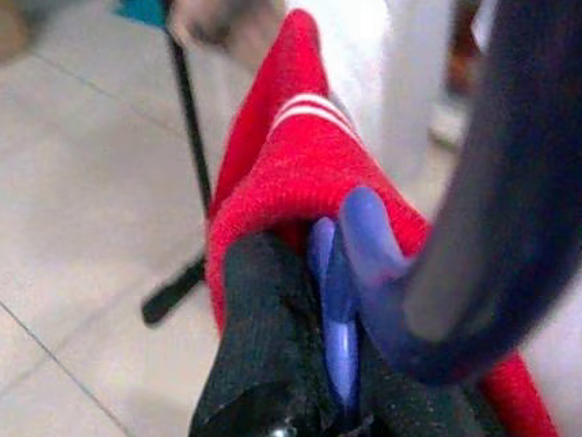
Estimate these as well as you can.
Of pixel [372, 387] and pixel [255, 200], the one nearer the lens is pixel [372, 387].
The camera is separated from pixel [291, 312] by 0.067 meters.
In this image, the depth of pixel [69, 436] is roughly 0.791 meters.
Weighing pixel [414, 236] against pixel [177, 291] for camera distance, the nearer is pixel [414, 236].
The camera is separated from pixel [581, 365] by 0.468 meters.
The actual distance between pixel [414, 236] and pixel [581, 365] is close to 0.463 meters.
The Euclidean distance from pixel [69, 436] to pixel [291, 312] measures 0.852 meters.
